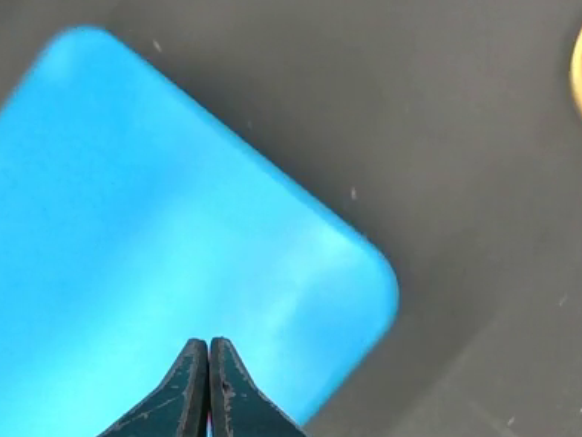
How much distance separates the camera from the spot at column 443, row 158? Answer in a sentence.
It's 27.2 centimetres away.
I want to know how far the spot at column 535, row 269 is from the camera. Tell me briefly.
Looks like 25.9 centimetres.
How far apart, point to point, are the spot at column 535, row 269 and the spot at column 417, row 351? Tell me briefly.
Somewhere around 6.0 centimetres.
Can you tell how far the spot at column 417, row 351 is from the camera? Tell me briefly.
Around 26.4 centimetres.
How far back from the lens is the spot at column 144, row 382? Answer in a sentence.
The camera is 21.8 centimetres from the spot at column 144, row 382.
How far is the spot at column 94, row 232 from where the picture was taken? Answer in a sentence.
That's 23.0 centimetres.
